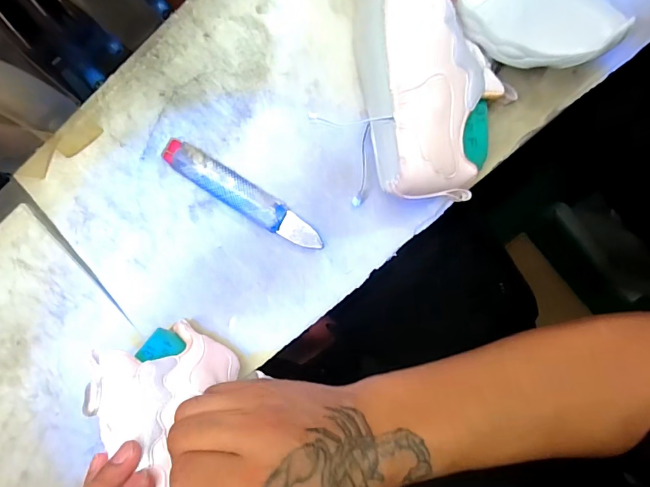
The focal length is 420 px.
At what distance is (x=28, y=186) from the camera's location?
390mm

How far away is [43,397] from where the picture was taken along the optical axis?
0.40m

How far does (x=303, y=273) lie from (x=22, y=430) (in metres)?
0.33

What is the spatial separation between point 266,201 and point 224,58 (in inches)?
5.39

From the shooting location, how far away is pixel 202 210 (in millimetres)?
384

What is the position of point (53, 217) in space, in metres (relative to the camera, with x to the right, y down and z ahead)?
(-0.266, -0.025, 0.388)

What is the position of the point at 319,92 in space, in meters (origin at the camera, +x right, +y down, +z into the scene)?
(-0.005, -0.134, 0.375)

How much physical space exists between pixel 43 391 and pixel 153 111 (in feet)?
0.98

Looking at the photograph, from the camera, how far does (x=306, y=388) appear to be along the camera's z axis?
257 millimetres

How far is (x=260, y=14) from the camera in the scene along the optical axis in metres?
0.37

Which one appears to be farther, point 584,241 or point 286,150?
point 584,241

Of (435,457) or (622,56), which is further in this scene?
(622,56)

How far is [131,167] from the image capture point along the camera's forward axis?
1.250ft

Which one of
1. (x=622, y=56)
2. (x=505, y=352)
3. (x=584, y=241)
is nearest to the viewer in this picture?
(x=505, y=352)

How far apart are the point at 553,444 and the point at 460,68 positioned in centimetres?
24.8

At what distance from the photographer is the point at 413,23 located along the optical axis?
0.984 ft

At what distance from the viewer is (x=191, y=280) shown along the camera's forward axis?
15.25 inches

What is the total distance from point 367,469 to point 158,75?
36.1 centimetres

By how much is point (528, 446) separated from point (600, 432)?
1.67 inches

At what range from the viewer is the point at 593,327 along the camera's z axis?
0.28 m

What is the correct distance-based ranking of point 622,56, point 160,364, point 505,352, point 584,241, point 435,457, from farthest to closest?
point 584,241 → point 622,56 → point 160,364 → point 505,352 → point 435,457

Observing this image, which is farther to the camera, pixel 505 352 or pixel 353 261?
pixel 353 261

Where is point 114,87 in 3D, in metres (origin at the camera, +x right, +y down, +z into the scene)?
(-0.199, -0.147, 0.380)
